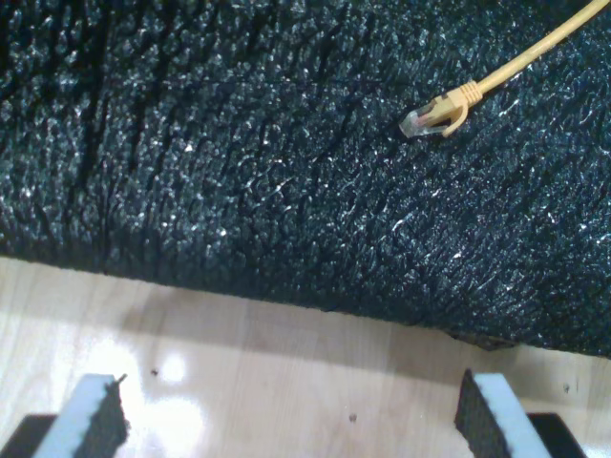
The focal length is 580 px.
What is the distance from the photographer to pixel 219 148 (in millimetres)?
235

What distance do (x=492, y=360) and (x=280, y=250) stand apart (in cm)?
17.6

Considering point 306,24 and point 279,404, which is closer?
point 306,24

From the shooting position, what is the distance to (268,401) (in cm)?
32.4

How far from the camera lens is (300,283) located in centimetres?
24.0

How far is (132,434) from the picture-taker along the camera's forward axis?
31.2 centimetres

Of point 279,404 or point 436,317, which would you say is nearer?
point 436,317

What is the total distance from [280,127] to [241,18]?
4.9 cm

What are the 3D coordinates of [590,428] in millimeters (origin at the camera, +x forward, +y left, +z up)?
(352, -170, -117)

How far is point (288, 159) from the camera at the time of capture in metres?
0.239

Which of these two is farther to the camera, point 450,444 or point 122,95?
point 450,444

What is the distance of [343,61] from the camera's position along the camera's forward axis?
249 millimetres

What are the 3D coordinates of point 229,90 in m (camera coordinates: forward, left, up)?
(0.240, 0.032, 0.059)

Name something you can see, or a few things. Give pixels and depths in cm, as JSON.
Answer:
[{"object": "mat", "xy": [238, 143], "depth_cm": 23.7}, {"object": "wooden table", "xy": [286, 373], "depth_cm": 32.7}]

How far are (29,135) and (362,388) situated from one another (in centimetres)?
21.5

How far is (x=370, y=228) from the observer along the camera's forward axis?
242 mm

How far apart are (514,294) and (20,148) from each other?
0.211m

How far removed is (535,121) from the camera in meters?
0.259
